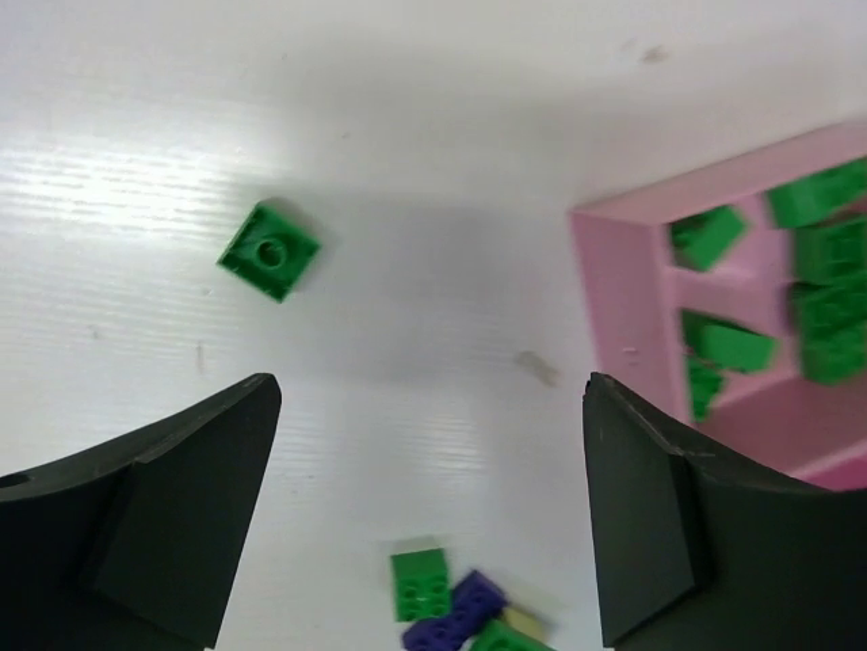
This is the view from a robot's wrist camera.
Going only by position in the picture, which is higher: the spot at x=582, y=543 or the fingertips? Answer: The fingertips are higher in the picture.
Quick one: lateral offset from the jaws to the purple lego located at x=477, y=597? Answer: Something like 33 millimeters right.
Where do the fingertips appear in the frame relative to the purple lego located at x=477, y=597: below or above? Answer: The fingertips appear above the purple lego located at x=477, y=597 in the frame.
